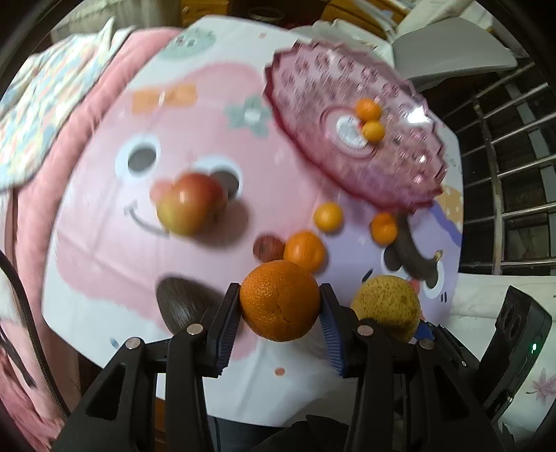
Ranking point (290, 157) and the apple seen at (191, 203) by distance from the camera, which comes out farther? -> Point (290, 157)
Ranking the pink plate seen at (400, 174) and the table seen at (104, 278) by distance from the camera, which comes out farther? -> The pink plate
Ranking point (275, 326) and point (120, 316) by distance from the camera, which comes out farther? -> Point (120, 316)
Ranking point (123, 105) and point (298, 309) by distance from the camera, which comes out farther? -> Point (123, 105)
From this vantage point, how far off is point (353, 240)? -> Approx. 0.259 metres
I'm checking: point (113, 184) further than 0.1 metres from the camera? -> Yes
